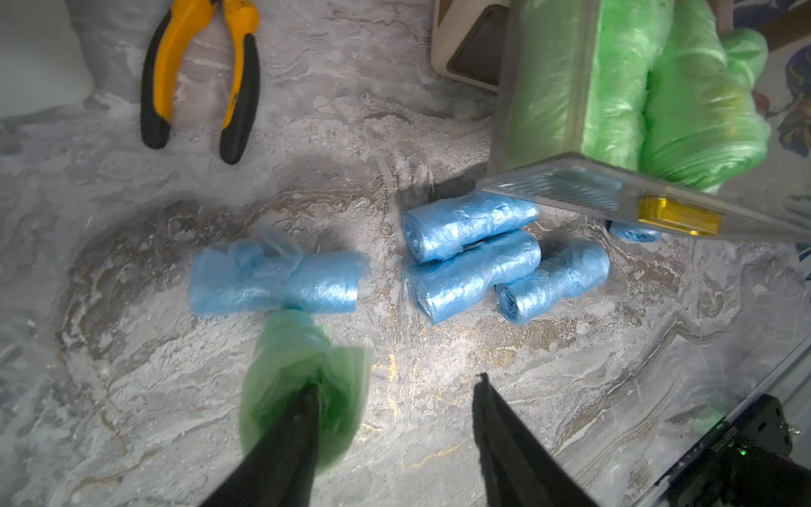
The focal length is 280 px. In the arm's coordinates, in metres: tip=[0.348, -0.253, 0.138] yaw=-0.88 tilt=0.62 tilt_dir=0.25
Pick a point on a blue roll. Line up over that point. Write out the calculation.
Blue roll: pixel (449, 224)
Going straight down, the gripper lands at: (352, 326)
Offset right in the image ~ 0.062 m
Offset up in the image ~ 0.071 m
Image right, in the arm's axes = (cos(yaw), sin(yaw)) = (cos(-0.88), sin(-0.88)) = (0.637, -0.771)
Image up, in the arm's axes = (-sin(yaw), cos(yaw)) = (0.771, 0.637)
Move = offset right * image right + offset up * image up = 0.062 * (0.637, -0.771) + 0.071 * (0.771, 0.637) = (0.094, -0.003) m
New position = tip + move = (0.348, -0.253) + (0.094, -0.003) = (0.442, -0.256) m
Distance to move = sqrt(0.094**2 + (-0.003)**2) = 0.094 m
Lined up before the move (within 0.02 m)? 0.094 >= 0.02, so no
